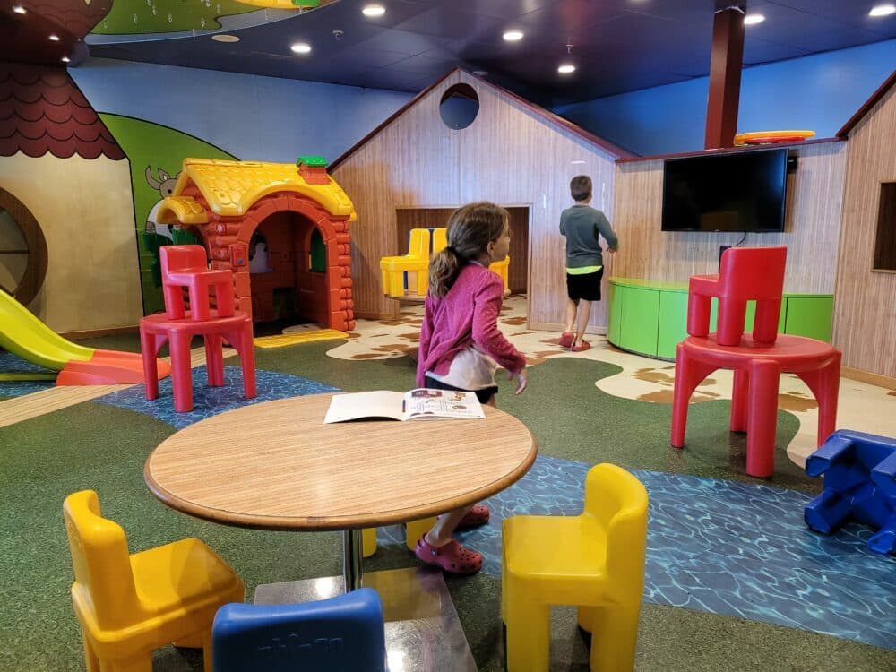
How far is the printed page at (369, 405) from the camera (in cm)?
215.2
